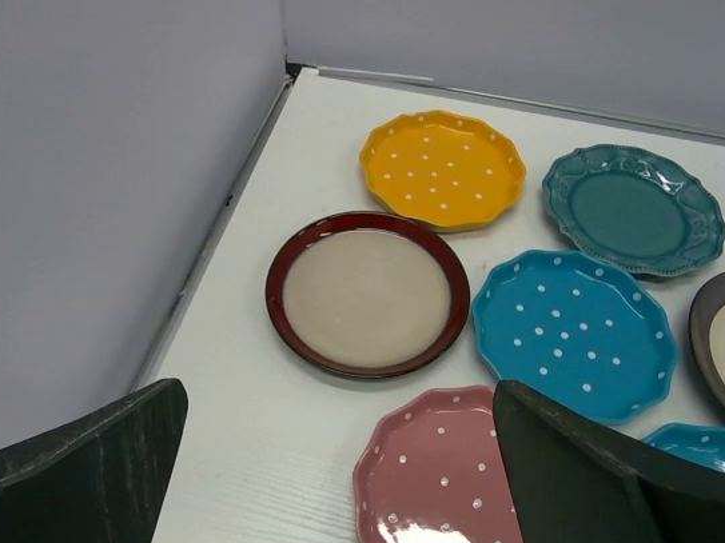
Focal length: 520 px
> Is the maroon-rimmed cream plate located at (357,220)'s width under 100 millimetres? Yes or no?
no
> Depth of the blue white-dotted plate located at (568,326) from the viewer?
approx. 516 millimetres
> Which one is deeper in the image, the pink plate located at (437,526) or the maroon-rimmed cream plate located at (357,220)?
the maroon-rimmed cream plate
